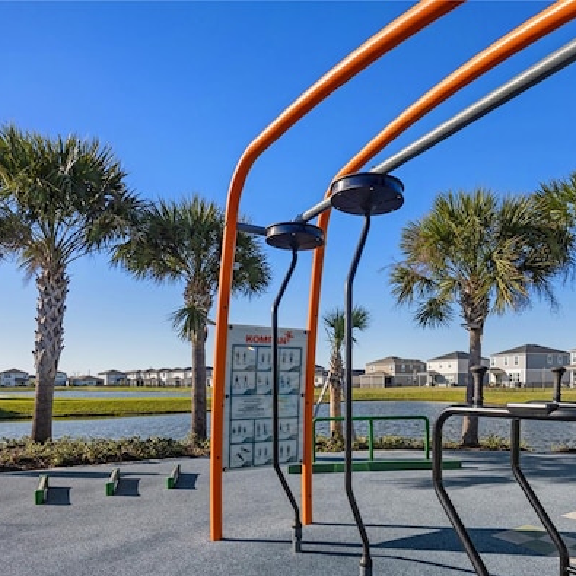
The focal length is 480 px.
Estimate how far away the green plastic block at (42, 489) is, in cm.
486.1
